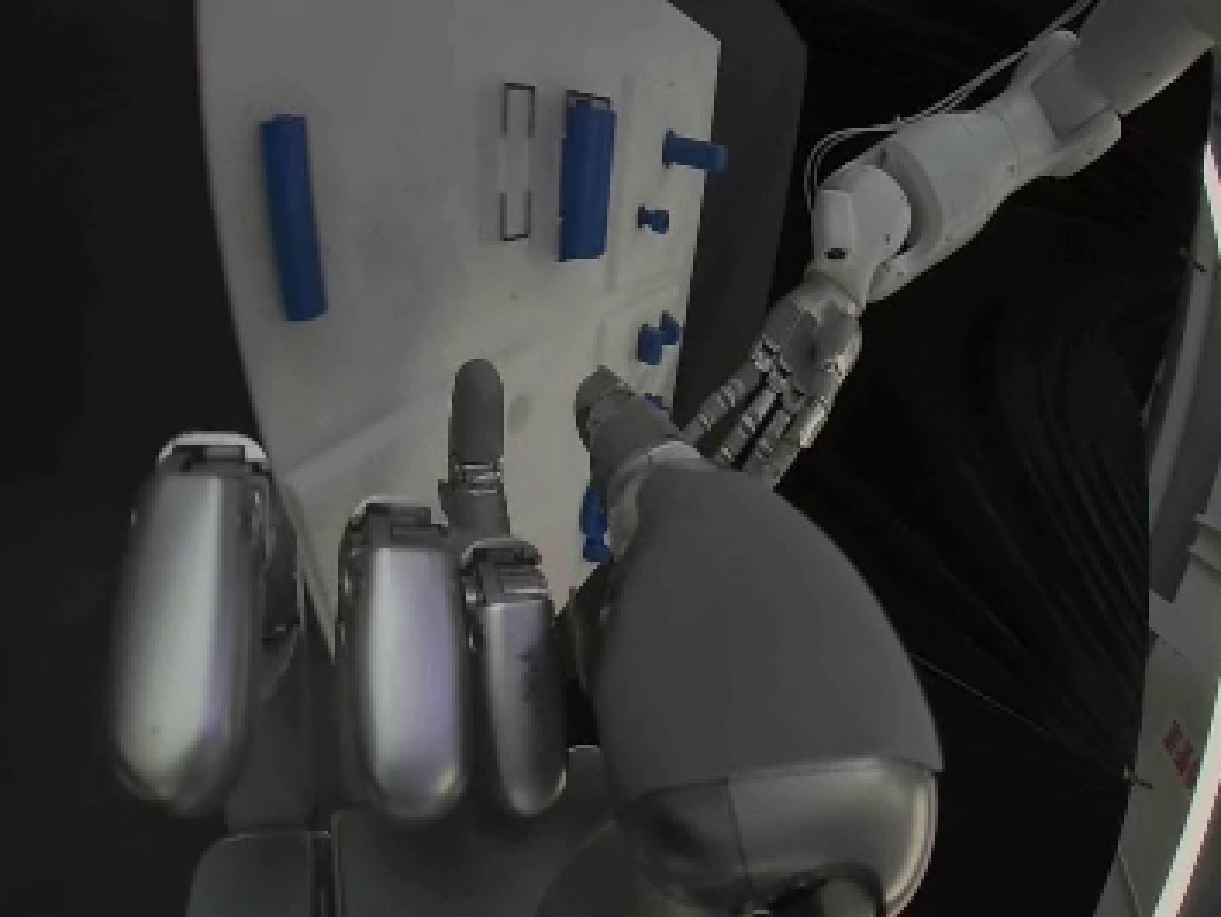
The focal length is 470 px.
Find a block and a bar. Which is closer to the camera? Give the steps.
Block: pixel (581, 174), depth ≈ 20.1 cm
Bar: pixel (294, 215), depth ≈ 11.5 cm
Comparison: 11.5 < 20.1
Closer: bar
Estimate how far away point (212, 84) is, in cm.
8.9
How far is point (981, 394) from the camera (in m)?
0.791
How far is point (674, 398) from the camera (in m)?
0.471
